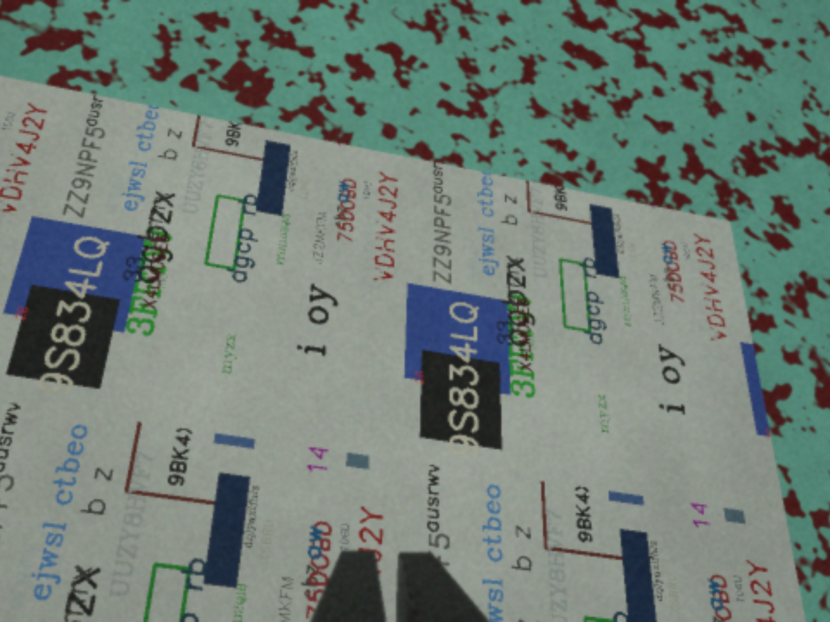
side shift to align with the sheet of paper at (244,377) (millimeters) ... 34 to the left
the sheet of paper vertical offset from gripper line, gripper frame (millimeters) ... 20 up
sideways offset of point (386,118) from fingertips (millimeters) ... 10 to the right
